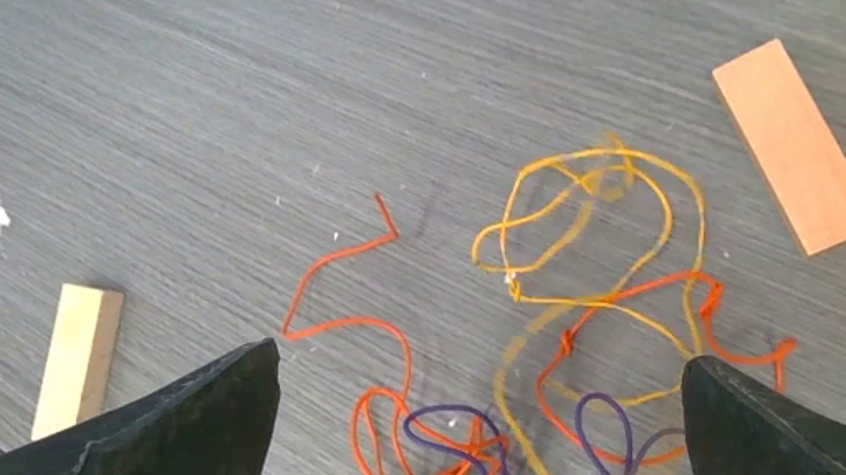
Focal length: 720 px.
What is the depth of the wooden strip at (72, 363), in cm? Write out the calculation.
Actual span: about 2.9 cm
Opposite edges: (47, 358), (110, 371)
Span in the image = sqrt((110 - 47)^2 + (371 - 358)^2) = 64 px
Distance = focal length * actual span / span in the image = 720 * 2.9 / 64 = 32.6 cm
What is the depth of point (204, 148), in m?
0.337
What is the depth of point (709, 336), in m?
0.260
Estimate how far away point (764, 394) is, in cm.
11.5
